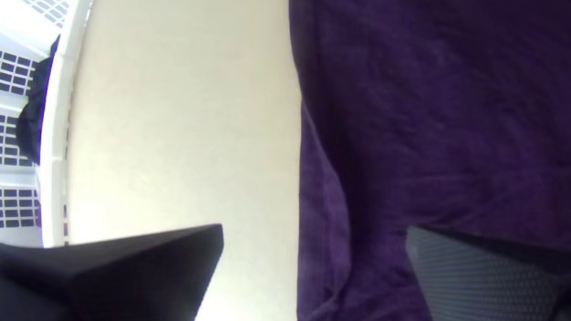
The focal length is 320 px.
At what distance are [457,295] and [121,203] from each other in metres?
0.26

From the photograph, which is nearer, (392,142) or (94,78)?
(392,142)

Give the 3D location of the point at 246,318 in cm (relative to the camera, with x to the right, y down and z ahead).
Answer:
(-3.2, 12.4, 22.4)

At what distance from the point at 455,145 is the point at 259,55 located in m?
0.16

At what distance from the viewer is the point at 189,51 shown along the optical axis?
0.25 m

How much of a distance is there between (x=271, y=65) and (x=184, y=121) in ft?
0.27

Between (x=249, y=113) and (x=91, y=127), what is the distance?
0.534 ft

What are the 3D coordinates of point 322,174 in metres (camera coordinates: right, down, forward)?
(0.026, 0.010, 0.218)

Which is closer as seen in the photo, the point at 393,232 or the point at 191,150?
the point at 393,232

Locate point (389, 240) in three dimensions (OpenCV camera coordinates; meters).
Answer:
(0.071, 0.056, 0.204)

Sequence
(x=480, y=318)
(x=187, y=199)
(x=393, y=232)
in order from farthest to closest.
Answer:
(x=187, y=199)
(x=393, y=232)
(x=480, y=318)

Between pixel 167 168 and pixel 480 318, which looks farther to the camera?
pixel 167 168

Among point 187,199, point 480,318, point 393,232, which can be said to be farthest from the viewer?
point 187,199

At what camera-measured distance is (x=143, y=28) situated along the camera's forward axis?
0.850 ft

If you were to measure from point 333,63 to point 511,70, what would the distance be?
0.15m

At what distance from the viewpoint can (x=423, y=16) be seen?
0.691 feet

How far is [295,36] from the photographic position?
229mm

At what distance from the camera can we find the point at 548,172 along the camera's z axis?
0.599 feet

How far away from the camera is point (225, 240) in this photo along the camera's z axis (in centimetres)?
23.1

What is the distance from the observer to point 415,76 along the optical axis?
0.687 feet

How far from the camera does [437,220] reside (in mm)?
199

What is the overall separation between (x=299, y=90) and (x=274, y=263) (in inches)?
5.07

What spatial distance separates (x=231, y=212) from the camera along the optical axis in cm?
23.1
